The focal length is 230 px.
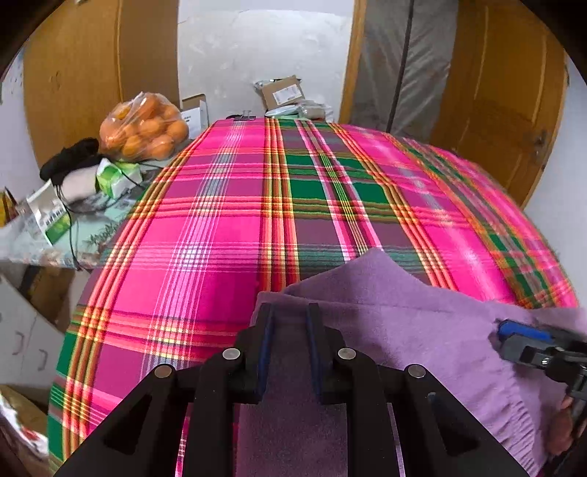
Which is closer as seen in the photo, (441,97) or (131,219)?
(131,219)

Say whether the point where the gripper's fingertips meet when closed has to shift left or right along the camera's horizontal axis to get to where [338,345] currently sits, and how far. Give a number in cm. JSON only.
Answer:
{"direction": "right", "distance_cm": 1.8}

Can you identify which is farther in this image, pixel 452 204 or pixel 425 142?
pixel 425 142

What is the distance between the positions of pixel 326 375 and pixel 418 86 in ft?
6.07

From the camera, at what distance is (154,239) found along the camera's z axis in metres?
0.18

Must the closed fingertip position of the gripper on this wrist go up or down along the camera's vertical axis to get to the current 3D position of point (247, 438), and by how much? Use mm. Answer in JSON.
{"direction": "down", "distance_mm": 53}

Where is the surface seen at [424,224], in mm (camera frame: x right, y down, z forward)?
(148, -32, 222)

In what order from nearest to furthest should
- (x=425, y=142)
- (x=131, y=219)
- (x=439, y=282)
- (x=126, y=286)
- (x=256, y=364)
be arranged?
(x=256, y=364)
(x=126, y=286)
(x=439, y=282)
(x=131, y=219)
(x=425, y=142)

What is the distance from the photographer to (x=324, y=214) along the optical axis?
8.57 inches

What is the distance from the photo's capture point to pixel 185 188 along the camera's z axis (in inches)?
9.18

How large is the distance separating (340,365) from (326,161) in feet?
0.93

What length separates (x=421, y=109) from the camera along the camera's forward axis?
1.24m

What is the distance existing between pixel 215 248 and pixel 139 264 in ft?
0.23

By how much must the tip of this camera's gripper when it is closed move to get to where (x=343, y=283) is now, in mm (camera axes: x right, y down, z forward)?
(33, -15, 8)

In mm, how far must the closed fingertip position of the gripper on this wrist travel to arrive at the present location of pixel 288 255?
57

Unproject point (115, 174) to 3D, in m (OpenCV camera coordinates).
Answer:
(-0.434, -0.193, 0.407)

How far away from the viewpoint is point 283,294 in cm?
13.6

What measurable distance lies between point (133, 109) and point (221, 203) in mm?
571

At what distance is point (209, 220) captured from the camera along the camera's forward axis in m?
0.20

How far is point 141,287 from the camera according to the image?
0.14 m

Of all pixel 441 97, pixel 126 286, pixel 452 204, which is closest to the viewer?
pixel 126 286

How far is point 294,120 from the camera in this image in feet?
1.52

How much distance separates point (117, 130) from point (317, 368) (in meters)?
0.72

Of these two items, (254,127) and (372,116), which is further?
(372,116)

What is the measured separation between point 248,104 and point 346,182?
115.1cm

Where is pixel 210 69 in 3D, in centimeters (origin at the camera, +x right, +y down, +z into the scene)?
(-45.8, -102.0, 89.2)

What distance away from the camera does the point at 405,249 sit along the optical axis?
192 millimetres
